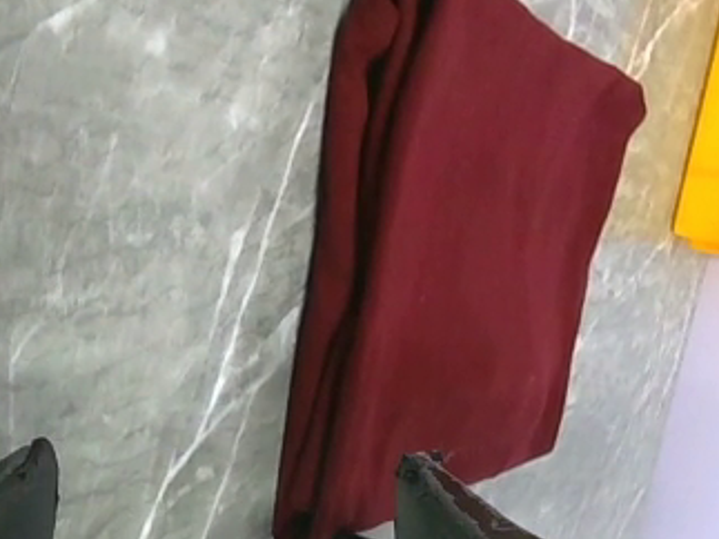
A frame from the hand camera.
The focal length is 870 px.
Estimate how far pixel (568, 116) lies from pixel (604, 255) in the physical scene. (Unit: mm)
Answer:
about 196 mm
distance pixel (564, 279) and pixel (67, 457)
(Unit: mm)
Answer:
about 311 mm
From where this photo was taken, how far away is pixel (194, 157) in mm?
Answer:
about 241 mm
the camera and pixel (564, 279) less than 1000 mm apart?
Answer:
yep
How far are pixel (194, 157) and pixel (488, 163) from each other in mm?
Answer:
about 152 mm
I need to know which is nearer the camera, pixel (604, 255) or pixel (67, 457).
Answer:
pixel (67, 457)
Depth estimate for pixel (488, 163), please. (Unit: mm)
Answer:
about 358 mm
